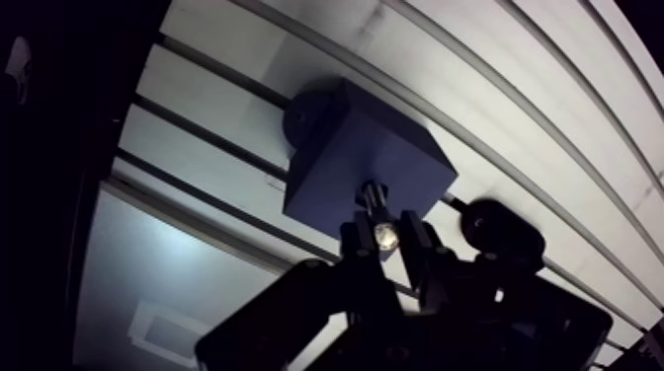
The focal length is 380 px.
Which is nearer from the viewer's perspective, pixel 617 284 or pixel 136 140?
pixel 136 140

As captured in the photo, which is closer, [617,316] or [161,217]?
[161,217]

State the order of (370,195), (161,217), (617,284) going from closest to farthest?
(370,195)
(161,217)
(617,284)

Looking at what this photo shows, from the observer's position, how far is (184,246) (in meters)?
0.306

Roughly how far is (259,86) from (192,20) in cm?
6.8

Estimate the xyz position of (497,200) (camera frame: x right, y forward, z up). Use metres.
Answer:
(0.153, 0.298, -0.010)

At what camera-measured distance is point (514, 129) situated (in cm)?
26.5

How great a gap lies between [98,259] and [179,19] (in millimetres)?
233

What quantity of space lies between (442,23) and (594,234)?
0.277 metres

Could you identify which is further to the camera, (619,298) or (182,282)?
(619,298)

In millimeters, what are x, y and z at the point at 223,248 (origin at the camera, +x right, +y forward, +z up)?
(-79, 310, -49)

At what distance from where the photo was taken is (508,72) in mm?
243

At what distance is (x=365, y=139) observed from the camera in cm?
19.6

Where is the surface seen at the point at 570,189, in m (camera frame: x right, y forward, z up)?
(0.233, 0.293, -0.001)

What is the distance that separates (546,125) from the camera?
0.271 meters

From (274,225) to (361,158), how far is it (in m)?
0.131

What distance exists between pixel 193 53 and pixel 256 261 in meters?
0.177

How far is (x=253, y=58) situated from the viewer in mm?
242

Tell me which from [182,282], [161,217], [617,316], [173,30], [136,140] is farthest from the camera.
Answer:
[617,316]

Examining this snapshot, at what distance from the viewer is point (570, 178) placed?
0.940 ft

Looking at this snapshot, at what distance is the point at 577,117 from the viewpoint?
25.8cm

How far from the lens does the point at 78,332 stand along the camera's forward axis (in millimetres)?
376

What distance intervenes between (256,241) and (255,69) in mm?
146
